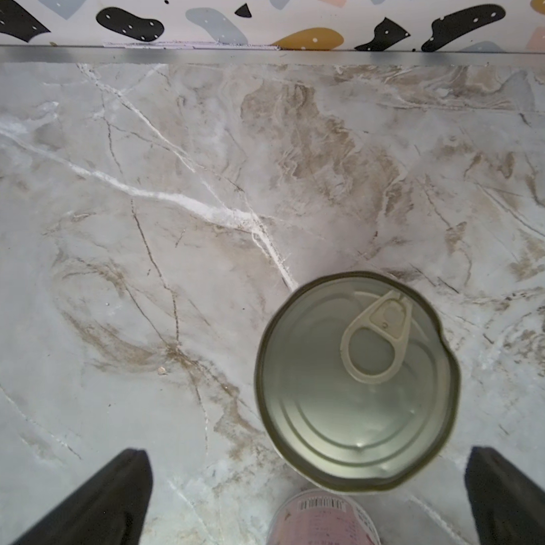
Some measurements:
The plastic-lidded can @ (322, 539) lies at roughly 17 cm from the camera.
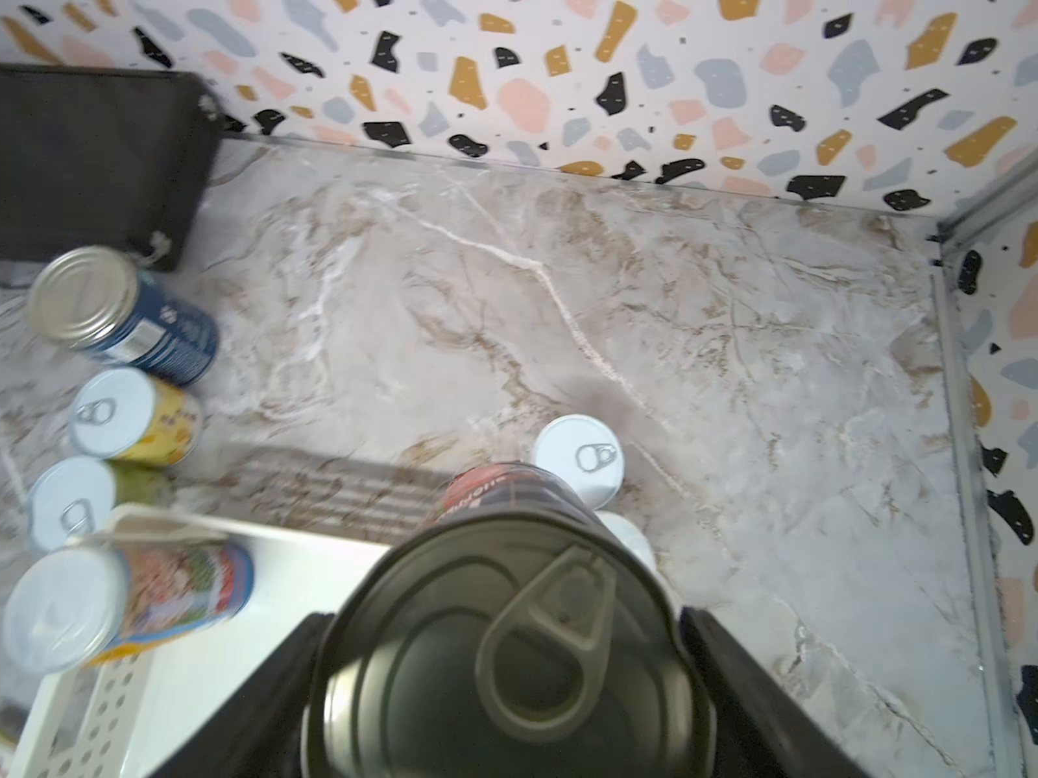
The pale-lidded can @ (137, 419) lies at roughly 37 cm from the camera.
